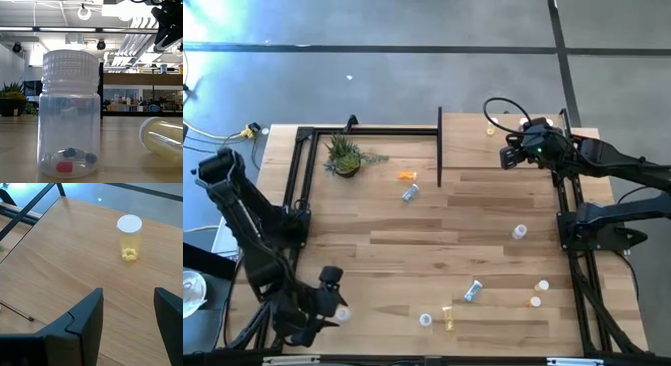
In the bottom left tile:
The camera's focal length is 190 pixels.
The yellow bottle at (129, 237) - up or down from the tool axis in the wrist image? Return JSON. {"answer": "up"}
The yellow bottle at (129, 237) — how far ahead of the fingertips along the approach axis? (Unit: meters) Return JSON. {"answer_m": 0.103}
